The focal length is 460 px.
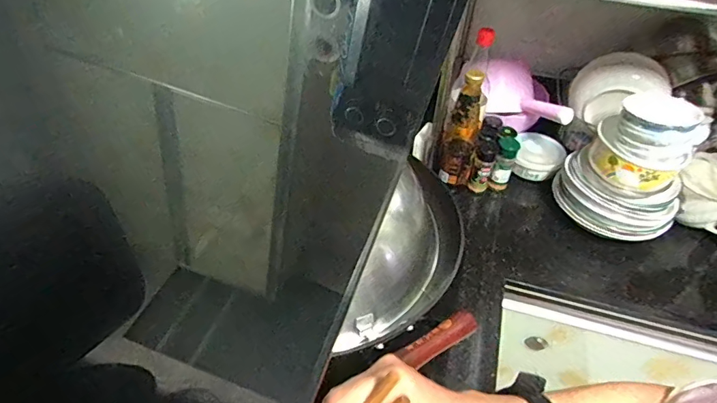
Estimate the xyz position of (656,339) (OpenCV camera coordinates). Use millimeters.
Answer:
(498, 232, 776)

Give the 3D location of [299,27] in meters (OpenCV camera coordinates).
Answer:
(-0.112, -0.331, 0.885)

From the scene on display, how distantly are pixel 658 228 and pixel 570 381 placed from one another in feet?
1.139

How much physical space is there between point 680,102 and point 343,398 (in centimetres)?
82.9

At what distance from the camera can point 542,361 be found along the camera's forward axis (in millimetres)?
915

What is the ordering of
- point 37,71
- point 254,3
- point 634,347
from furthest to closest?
point 37,71, point 254,3, point 634,347

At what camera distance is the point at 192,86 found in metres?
1.093

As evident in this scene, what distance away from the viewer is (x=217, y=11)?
94.3 cm

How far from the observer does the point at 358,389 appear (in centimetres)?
29.5

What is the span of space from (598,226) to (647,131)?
185 millimetres

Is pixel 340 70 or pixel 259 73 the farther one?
pixel 259 73

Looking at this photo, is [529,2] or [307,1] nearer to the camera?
[307,1]

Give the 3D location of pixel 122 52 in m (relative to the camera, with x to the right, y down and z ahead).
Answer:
(-0.543, -0.342, 1.071)

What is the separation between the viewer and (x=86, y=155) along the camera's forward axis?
123.1cm

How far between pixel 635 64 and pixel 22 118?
1.385 meters

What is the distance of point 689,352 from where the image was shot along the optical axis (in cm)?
77.7

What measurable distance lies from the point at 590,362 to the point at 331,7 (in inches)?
31.29

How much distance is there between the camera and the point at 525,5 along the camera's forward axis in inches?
44.18

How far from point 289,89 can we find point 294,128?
9.5 cm

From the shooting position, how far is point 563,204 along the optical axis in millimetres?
865

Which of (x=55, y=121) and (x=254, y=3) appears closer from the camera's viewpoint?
(x=254, y=3)

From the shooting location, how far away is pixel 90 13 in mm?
1015

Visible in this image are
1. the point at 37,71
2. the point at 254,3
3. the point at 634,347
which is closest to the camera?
the point at 634,347
